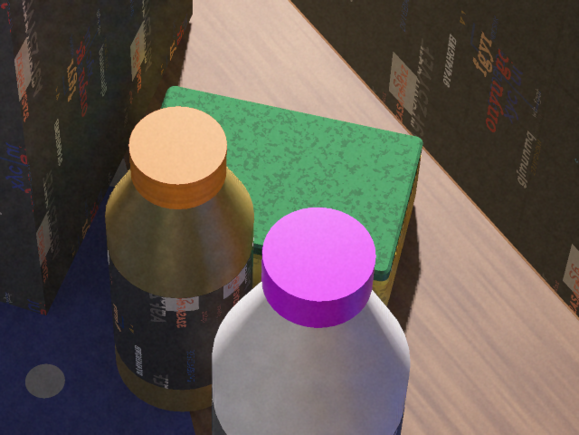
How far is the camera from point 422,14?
1.127 meters

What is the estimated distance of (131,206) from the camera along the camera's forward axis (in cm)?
63.2

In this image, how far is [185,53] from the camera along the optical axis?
0.802m

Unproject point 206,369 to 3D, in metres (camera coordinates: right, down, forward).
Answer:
(-0.028, 0.051, 0.685)

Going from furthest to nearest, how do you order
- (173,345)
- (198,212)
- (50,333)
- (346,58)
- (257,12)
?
(346,58), (257,12), (50,333), (173,345), (198,212)

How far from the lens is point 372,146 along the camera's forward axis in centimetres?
73.1

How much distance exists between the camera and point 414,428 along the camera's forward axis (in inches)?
27.81

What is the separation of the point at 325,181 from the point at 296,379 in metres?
0.181

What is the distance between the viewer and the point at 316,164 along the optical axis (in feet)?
2.381

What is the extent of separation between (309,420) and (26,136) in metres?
0.149

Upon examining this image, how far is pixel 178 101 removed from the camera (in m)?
0.741

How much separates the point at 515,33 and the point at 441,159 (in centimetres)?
15.8

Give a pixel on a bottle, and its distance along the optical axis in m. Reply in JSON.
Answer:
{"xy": [175, 256], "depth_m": 0.632}

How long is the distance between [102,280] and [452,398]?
13.4 centimetres

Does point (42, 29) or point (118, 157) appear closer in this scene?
point (42, 29)

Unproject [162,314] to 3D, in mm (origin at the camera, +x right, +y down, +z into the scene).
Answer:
(-41, 32, 655)

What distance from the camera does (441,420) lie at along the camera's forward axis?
70.8 centimetres

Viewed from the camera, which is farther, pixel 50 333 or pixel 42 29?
pixel 50 333
